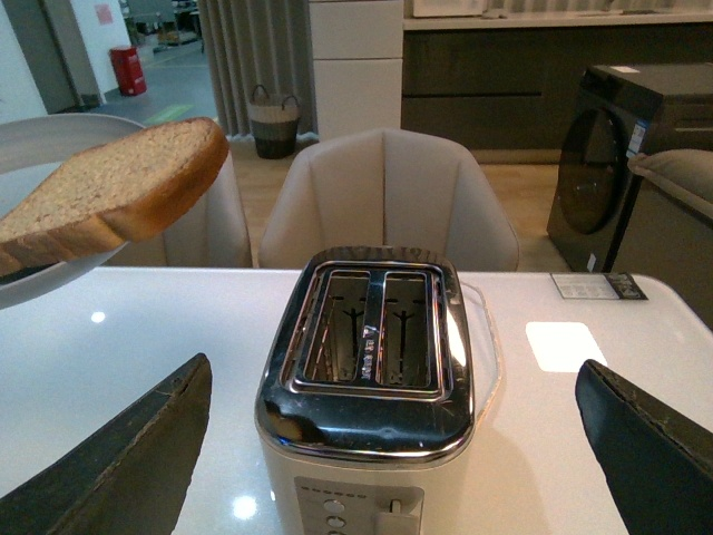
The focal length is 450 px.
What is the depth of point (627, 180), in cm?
163.2
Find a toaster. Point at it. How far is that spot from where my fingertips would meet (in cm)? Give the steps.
Where the fingertips would meet: at (391, 372), depth ~ 10.0 cm
Toaster: at (364, 401), depth ~ 29.3 cm
Ahead = object depth - fingertip depth = 29.3 - 10.0 = 19.3 cm
Right of the fingertips ~ -0.2 cm
Down from the fingertips ~ 6.3 cm
Total distance = sqrt(ahead**2 + right**2 + down**2) = sqrt(19.3**2 + (-0.2)**2 + 6.3**2) = 20.3 cm
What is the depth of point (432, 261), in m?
0.438
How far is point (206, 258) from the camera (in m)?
0.959
